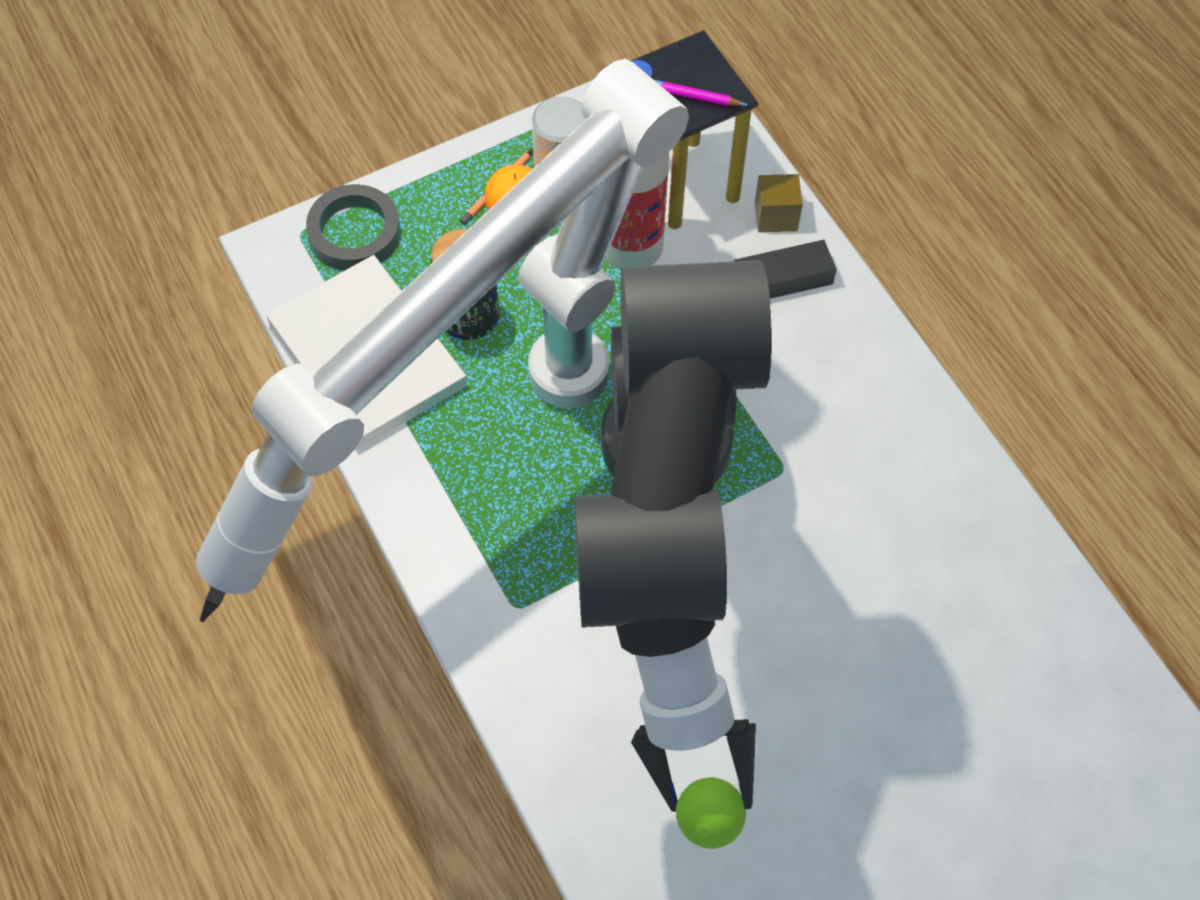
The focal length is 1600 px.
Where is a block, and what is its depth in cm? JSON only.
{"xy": [797, 268], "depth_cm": 182.6}
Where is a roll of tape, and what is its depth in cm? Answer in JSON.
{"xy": [343, 202], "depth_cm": 188.9}
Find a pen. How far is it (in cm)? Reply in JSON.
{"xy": [700, 94], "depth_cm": 174.2}
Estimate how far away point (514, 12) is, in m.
3.121
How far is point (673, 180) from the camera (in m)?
1.810
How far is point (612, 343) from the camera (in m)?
1.616
